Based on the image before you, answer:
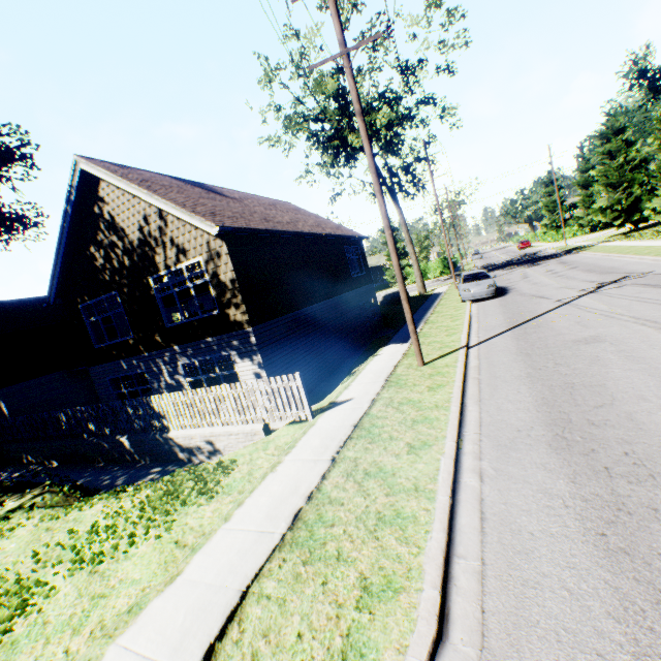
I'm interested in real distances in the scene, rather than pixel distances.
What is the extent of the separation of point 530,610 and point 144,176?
16.8 m

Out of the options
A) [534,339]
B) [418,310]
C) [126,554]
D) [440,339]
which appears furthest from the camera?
[418,310]

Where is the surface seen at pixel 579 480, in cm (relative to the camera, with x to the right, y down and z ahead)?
(313, 189, 415)

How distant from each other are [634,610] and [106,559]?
660 cm

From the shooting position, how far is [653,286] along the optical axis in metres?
11.9

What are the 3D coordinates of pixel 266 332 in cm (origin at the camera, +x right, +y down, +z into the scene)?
(-236, 6, 1227)

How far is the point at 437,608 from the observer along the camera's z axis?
3.01 meters

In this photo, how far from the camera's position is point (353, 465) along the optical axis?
18.7 feet

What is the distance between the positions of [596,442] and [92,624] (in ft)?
23.1

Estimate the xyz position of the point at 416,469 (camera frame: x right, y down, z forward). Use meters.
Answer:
(1.33, 2.14, 5.10)

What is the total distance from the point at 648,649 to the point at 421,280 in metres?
30.7

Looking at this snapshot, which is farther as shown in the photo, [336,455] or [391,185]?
[391,185]

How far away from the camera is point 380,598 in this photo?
3.24 m

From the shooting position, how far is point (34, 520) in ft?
24.3

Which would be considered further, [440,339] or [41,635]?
[440,339]

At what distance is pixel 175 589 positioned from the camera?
4082mm

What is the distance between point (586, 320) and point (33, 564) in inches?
569

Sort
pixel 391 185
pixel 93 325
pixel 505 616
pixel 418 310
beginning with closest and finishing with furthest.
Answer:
pixel 505 616 → pixel 93 325 → pixel 418 310 → pixel 391 185

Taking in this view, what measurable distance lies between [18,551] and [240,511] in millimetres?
4686

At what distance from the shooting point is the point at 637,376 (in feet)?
20.3

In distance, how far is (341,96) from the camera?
25.7 m

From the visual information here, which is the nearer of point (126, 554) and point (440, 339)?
point (126, 554)

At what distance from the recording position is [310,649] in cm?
296
